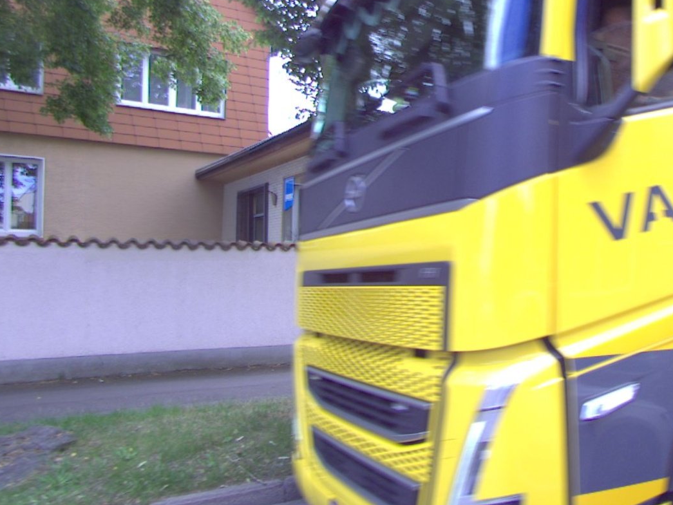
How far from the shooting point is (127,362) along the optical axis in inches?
358

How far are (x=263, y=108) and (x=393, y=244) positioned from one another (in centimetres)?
1617

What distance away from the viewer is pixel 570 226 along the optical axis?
7.71 feet

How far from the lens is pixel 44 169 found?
1731cm

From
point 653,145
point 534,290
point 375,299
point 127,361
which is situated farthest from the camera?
point 127,361

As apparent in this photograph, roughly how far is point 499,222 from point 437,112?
2.92ft

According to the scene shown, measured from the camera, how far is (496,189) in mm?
2741

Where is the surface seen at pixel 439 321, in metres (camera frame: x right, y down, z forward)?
(0.52, 0.33, 3.13)

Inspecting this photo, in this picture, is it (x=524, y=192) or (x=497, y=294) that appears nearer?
(x=524, y=192)

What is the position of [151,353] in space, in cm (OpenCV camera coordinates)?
(-245, 132, 922)

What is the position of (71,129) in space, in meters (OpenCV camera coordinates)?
(-6.50, -2.97, 17.43)

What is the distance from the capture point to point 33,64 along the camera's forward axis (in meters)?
8.74

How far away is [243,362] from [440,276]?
6701 mm

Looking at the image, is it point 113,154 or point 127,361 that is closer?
point 127,361

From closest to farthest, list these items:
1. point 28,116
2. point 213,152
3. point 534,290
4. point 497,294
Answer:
point 534,290 → point 497,294 → point 28,116 → point 213,152

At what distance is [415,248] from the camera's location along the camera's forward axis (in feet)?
11.4

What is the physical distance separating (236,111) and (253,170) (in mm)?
2305

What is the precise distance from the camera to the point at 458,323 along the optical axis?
9.63ft

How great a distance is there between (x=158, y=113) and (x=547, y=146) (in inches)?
668

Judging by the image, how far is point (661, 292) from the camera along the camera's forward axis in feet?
7.38

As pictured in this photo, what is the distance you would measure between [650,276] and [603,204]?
12.3 inches

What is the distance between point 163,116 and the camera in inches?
717

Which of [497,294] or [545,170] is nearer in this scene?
[545,170]
